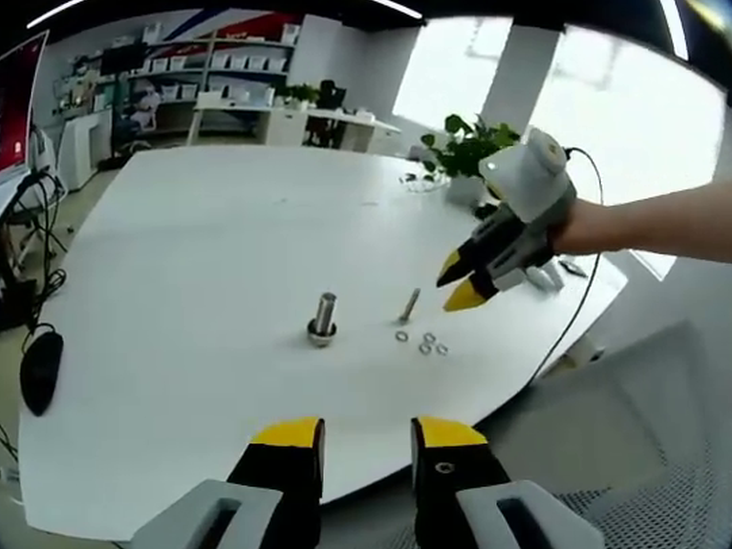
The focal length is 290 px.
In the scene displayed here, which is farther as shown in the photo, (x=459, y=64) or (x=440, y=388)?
(x=459, y=64)

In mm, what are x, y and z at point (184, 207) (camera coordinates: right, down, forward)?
(-400, -155, 534)

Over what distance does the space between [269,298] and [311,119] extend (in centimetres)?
404.0

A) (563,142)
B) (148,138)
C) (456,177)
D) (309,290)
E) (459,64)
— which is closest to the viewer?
(309,290)

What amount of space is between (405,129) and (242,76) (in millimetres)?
3594

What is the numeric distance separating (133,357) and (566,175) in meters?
0.485

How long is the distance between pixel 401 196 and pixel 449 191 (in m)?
0.278

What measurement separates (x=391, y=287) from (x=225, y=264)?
27.8 cm

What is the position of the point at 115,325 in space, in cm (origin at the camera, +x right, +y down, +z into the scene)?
(-32.6, 6.0, 26.3)

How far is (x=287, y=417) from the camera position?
25.5 cm

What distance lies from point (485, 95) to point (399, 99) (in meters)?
1.899

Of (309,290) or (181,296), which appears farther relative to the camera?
(309,290)

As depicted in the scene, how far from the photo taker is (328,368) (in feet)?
1.046

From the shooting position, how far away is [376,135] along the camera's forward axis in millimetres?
3222

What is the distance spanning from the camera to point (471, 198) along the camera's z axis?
41.24 inches

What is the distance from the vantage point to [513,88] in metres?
2.780

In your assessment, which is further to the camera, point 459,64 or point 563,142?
point 459,64

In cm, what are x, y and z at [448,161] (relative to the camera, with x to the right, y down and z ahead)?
(30.2, -41.7, 96.7)

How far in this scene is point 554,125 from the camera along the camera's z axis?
2.417m

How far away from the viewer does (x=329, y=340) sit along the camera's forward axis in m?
0.340

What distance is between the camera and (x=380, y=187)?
93.0cm

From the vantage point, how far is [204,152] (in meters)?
0.892

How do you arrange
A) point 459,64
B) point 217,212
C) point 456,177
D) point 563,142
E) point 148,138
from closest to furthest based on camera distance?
point 217,212, point 456,177, point 563,142, point 459,64, point 148,138
